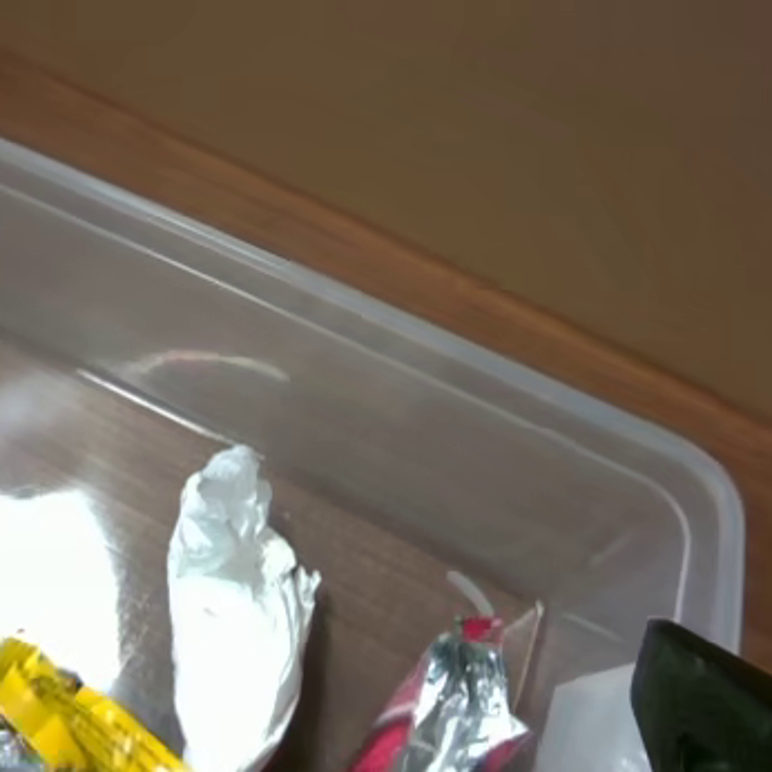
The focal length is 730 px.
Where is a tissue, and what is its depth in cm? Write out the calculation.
Pixel: (235, 590)
Edges: (170, 619), (311, 619)
Apparent size = 311 - 170 = 141 px
Physical size ≈ 4.3 cm
Depth = focal length × physical size / apparent size = 730 × 4.3 / 141 = 22.3 cm
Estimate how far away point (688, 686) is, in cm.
8.3
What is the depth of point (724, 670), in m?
0.077
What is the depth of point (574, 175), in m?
0.283
